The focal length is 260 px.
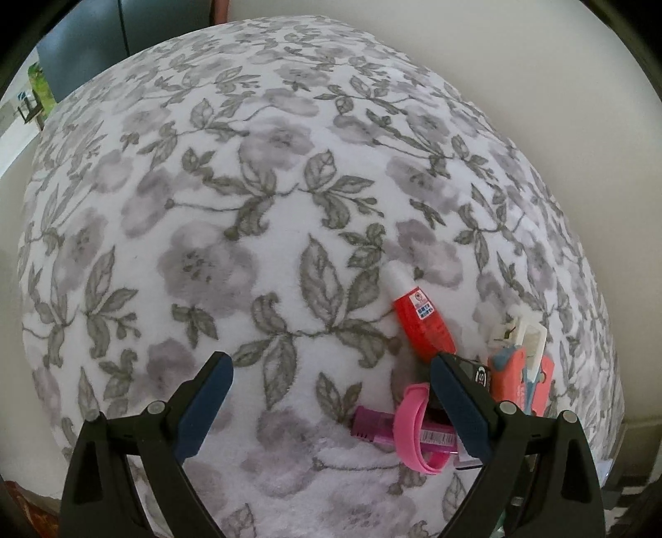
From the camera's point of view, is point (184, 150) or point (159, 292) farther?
point (184, 150)

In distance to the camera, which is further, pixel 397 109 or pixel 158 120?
pixel 397 109

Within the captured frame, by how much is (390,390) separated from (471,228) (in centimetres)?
16.3

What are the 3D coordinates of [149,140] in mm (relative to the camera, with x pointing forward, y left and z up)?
(171, 175, 140)

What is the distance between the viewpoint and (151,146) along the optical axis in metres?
0.170

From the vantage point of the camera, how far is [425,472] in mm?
117

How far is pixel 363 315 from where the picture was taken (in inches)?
6.45

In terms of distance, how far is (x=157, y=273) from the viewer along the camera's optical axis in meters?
0.143

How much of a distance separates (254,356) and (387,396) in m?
0.088

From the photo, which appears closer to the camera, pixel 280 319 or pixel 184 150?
pixel 280 319

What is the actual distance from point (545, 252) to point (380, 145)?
9.38 inches

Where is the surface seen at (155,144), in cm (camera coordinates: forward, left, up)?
(17.1, 16.5, 13.2)

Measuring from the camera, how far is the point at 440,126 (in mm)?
254

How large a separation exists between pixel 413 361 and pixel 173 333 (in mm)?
159

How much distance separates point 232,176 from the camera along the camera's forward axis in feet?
0.574

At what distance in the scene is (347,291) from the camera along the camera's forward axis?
6.55 inches

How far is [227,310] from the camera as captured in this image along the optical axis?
14.7 cm
